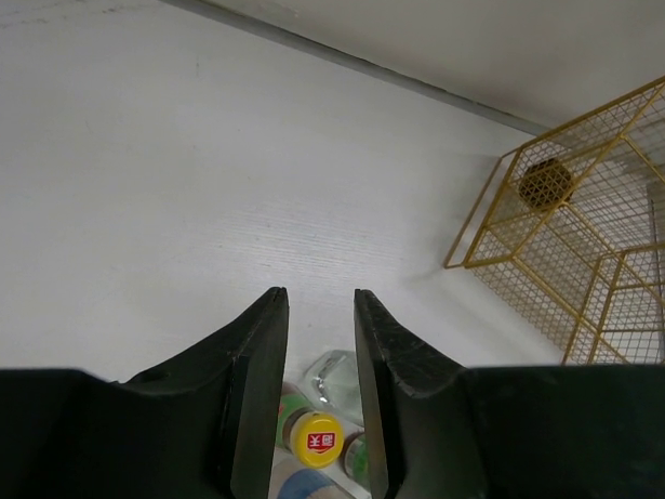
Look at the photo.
What's the distance to the point at 508,109 from the camera position, in centimeters?
Answer:
65.7
What is the true 3D distance from the point at 257,149 to the rack at 561,240, in centimeters?
Answer:
47.6
Please tell me the depth of the rack at 561,240 as seen from the camera. [centimeters]
Answer:
64.2
